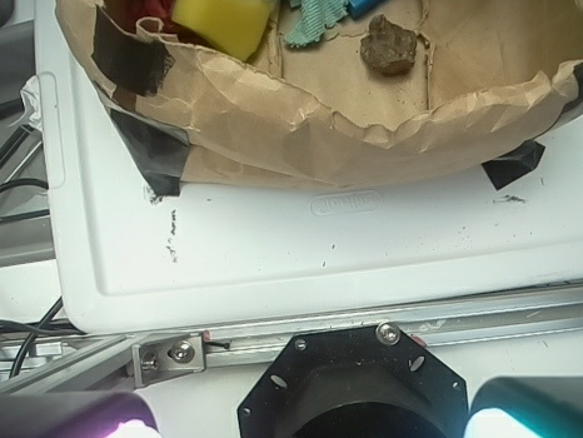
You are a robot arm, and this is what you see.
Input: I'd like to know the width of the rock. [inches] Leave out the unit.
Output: 1.4
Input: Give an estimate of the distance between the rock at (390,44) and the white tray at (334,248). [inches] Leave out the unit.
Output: 5.4
